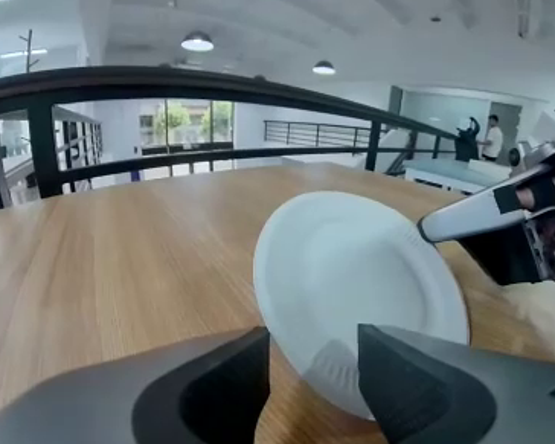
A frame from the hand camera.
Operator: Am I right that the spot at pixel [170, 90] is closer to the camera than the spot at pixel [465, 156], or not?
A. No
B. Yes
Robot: B.
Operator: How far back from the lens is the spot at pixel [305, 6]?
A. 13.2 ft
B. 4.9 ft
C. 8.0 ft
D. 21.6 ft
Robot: A.
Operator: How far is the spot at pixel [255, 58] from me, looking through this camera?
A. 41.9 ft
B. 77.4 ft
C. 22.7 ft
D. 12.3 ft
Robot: C.
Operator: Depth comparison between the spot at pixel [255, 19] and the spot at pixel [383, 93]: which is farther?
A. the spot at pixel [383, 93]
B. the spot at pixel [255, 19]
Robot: A.
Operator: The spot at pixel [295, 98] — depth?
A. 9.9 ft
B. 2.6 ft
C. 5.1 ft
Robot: B.
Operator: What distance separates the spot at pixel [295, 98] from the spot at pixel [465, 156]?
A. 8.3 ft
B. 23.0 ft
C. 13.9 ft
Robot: A.
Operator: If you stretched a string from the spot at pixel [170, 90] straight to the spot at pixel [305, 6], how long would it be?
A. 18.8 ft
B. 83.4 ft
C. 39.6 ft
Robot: A.
